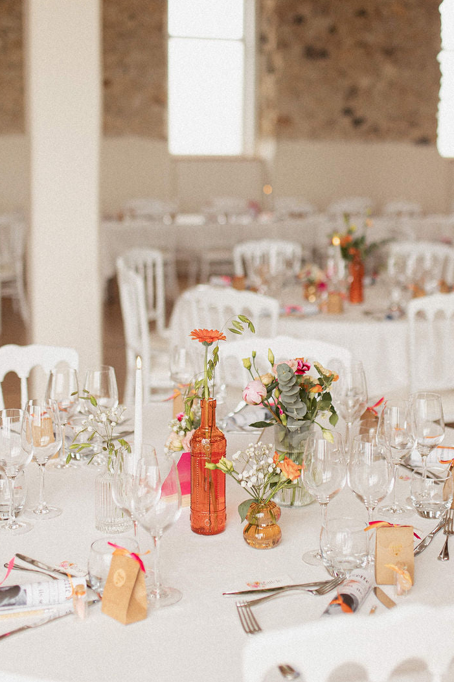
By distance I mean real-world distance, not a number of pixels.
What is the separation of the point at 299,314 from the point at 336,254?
558mm

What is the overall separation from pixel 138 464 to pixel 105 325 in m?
5.98

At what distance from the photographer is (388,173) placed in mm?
11355

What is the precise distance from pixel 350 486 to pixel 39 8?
117 inches

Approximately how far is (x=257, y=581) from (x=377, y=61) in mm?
10406

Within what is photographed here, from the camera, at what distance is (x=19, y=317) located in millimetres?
7576

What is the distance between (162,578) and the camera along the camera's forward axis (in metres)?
1.54

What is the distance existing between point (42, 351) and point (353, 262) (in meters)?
2.14

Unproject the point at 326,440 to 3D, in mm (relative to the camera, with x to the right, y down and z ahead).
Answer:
(188, 188, 1618)

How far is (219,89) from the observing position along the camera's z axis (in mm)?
11024

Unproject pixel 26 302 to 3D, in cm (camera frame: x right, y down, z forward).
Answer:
(-172, -33, 736)

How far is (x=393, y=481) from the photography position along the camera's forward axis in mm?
1650

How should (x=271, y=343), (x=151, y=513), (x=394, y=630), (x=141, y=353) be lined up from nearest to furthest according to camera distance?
(x=394, y=630), (x=151, y=513), (x=271, y=343), (x=141, y=353)

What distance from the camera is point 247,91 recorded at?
11085mm

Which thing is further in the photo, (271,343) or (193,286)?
(193,286)

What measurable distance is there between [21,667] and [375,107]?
35.1 ft

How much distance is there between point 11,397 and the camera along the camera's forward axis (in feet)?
17.1

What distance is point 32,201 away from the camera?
396 cm

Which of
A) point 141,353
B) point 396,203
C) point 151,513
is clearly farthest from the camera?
point 396,203

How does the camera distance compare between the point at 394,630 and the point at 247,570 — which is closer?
the point at 394,630

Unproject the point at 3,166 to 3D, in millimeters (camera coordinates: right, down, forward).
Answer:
(-2620, -2043, 9987)

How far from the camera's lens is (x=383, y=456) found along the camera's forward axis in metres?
1.68

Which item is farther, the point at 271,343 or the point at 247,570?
the point at 271,343
